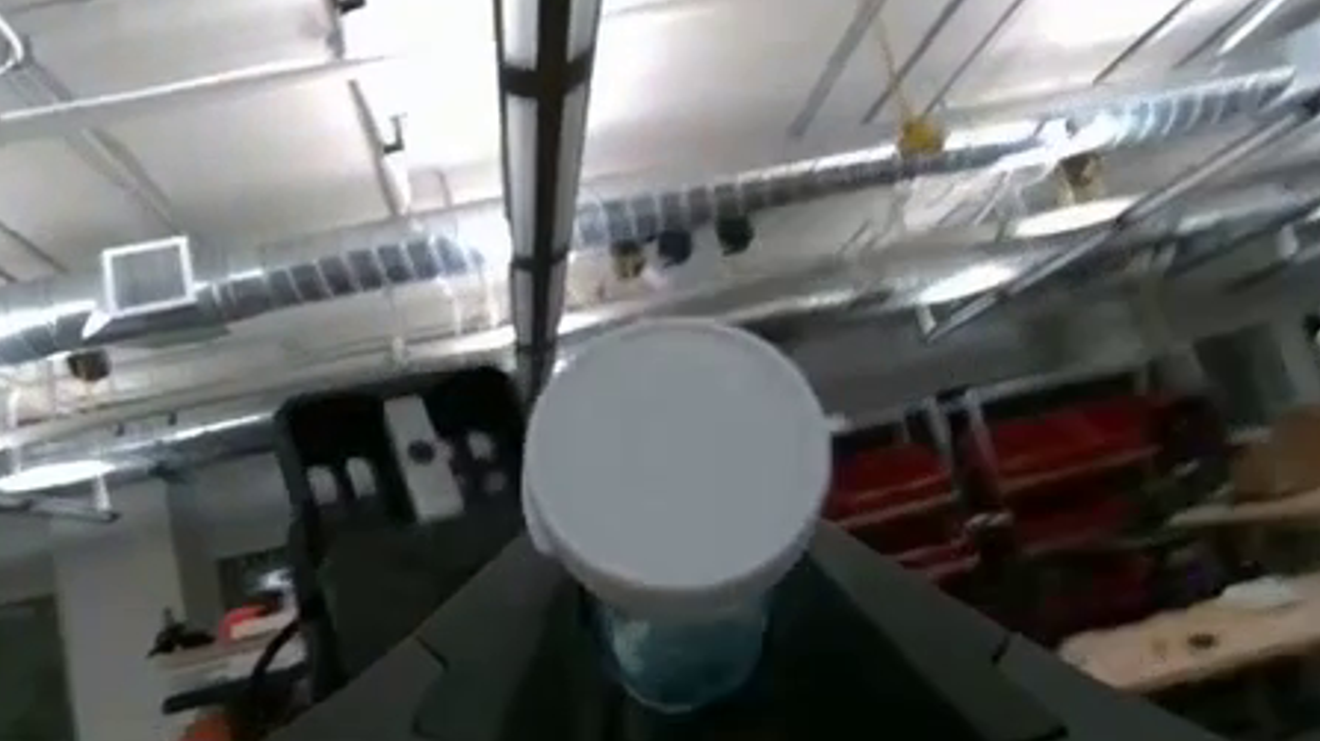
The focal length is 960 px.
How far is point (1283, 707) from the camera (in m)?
3.429
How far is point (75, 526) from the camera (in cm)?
488.5
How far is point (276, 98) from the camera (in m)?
3.166
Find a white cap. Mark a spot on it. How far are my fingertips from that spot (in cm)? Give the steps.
Where the fingertips would meet: at (669, 551), depth ~ 10.9 cm
White cap: at (674, 473), depth ~ 8.0 cm
Ahead = object depth - fingertip depth = 8.0 - 10.9 = -2.9 cm
Right of the fingertips ~ -0.2 cm
Down from the fingertips ~ -1.1 cm
Distance = sqrt(ahead**2 + right**2 + down**2) = sqrt((-2.9)**2 + (-0.2)**2 + (-1.1)**2) = 3.1 cm
